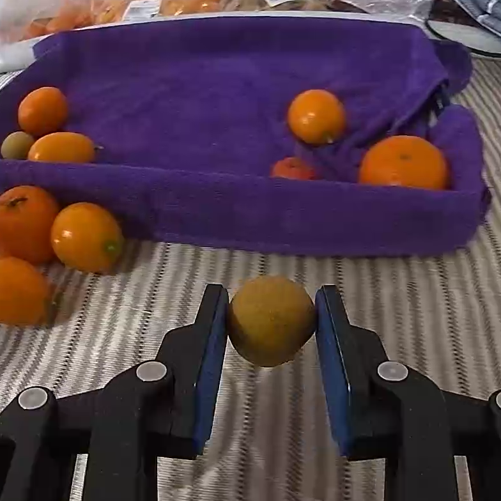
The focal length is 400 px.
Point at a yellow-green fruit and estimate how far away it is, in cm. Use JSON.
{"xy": [272, 316], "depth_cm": 10.5}
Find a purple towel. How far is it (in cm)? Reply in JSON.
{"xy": [184, 103], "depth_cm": 27.6}
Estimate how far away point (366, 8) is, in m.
0.328
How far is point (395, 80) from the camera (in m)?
0.279
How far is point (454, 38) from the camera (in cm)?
31.6
